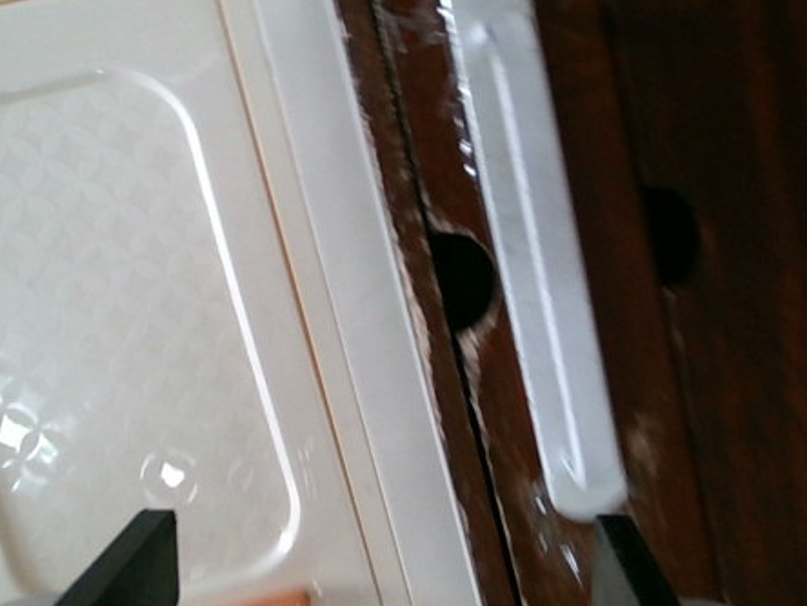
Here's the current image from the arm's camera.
tool tip to the long white bar handle at x=535, y=259, in tool frame
Round it. right: 5 cm / up: 4 cm / forward: 9 cm
